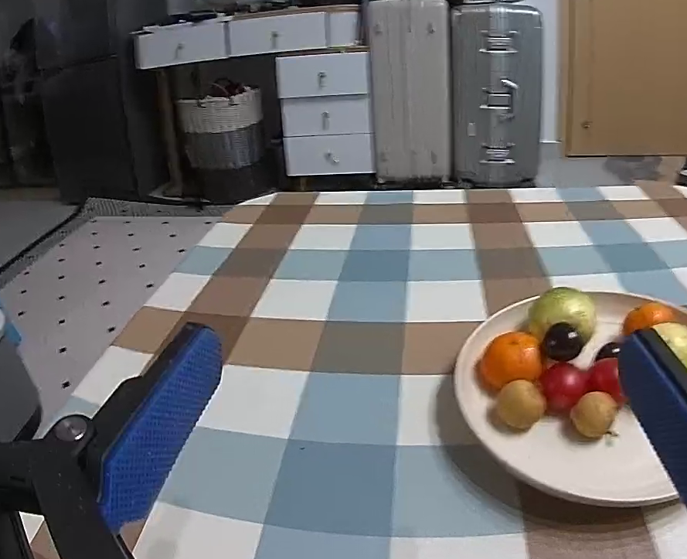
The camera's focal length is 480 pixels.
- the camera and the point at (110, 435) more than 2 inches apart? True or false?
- true
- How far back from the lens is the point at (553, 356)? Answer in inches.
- It's about 11 inches away.
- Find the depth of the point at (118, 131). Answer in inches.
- I'd estimate 73 inches.
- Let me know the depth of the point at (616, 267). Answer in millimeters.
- Around 412 millimeters.
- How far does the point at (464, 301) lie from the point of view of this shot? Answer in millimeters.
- Approximately 399 millimeters.
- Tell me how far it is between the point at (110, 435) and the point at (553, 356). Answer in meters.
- Somewhere around 0.26 meters.
